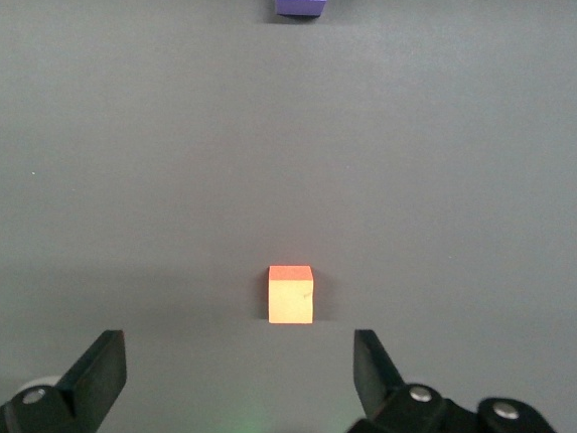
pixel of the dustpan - Can't see any dustpan
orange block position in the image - (290,294)
